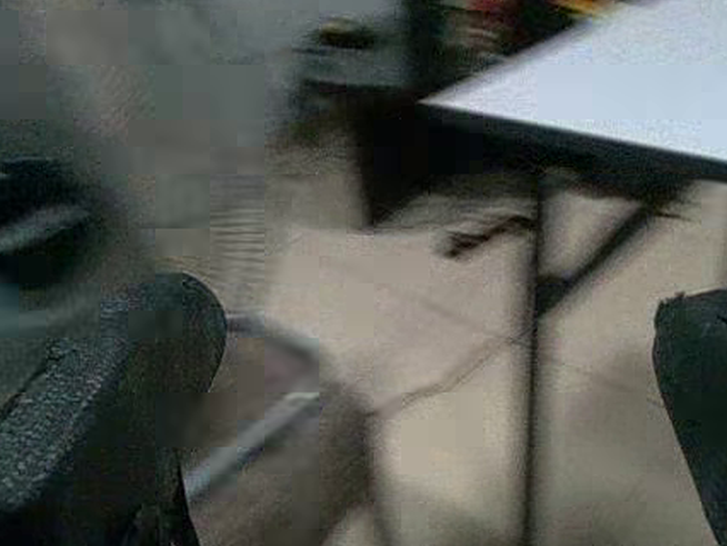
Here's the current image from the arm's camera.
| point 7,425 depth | 6 centimeters. |
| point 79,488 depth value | 6 centimeters. |
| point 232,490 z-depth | 63 centimeters. |
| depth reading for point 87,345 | 7 centimeters. |
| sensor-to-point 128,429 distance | 7 centimeters. |
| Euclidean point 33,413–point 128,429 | 1 centimeter. |
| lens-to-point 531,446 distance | 76 centimeters. |
